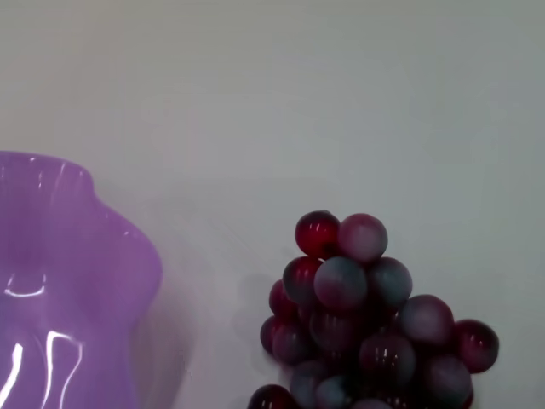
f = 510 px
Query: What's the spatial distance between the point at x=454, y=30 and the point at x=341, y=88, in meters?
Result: 0.107 meters or so.
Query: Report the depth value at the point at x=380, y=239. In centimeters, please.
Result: I'd say 18.8 centimeters.
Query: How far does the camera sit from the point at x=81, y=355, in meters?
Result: About 0.238 meters from the camera.
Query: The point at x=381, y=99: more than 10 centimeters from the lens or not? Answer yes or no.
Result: Yes.
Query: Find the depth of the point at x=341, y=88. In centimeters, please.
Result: About 35.4 centimeters.
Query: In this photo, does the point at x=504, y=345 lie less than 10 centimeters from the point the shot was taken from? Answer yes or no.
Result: No.
